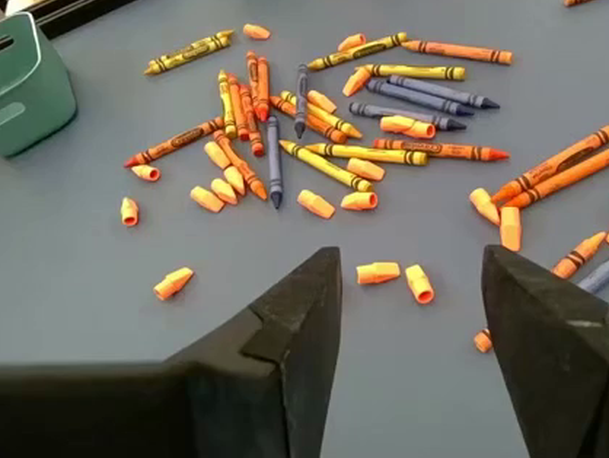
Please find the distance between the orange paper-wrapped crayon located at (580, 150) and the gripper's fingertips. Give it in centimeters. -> 21.7
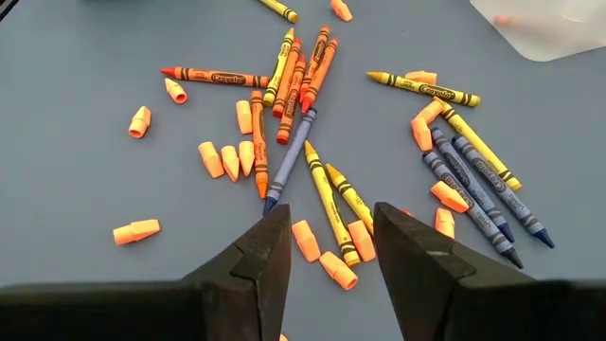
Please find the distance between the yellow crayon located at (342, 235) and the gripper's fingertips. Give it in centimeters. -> 8.5
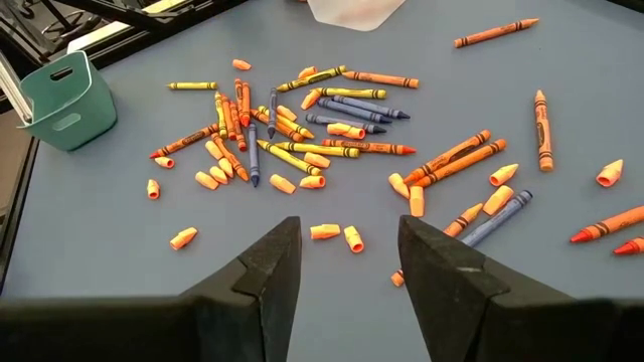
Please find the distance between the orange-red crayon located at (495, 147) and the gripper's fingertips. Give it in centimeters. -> 22.5
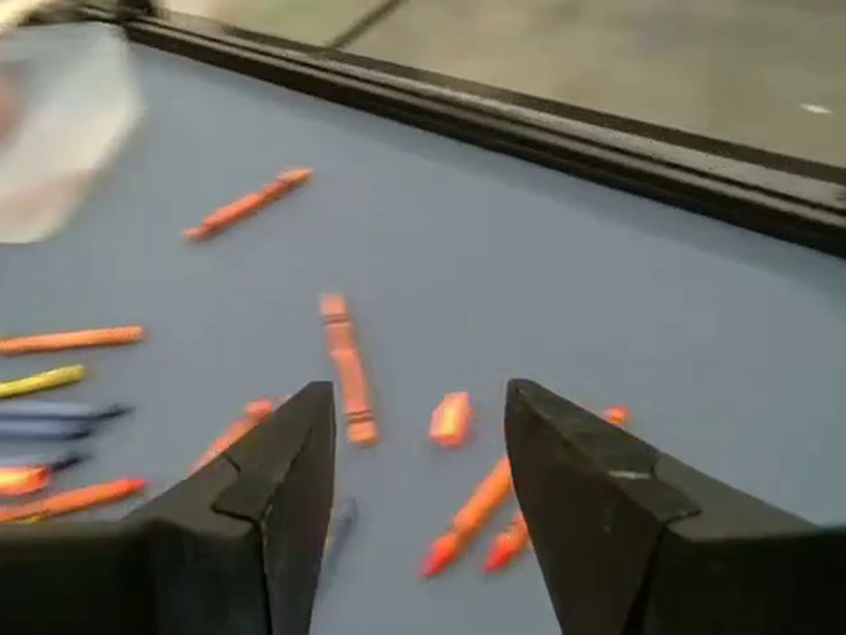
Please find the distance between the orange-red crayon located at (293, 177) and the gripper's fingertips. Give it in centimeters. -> 30.8
